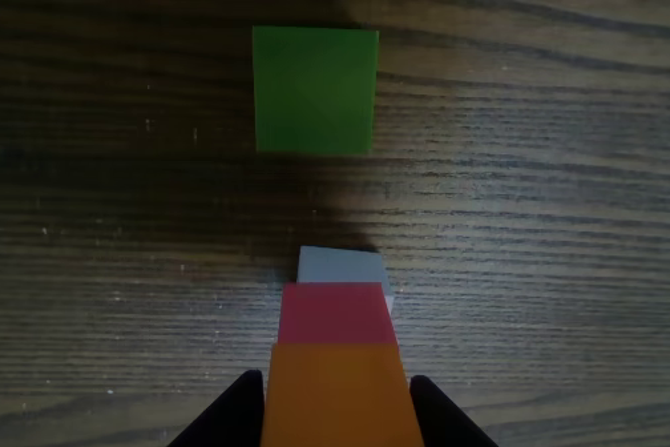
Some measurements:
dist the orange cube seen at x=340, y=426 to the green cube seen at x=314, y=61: 6.9 centimeters
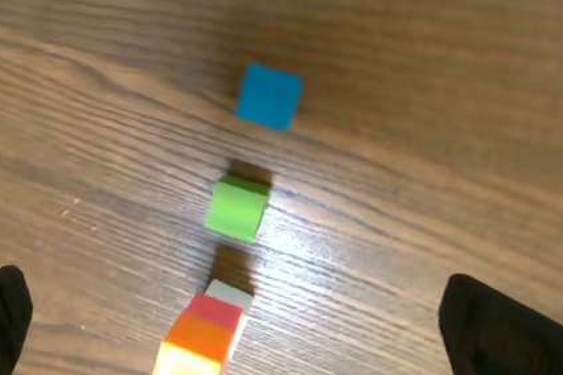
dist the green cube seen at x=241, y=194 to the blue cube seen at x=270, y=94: 5.1 centimeters
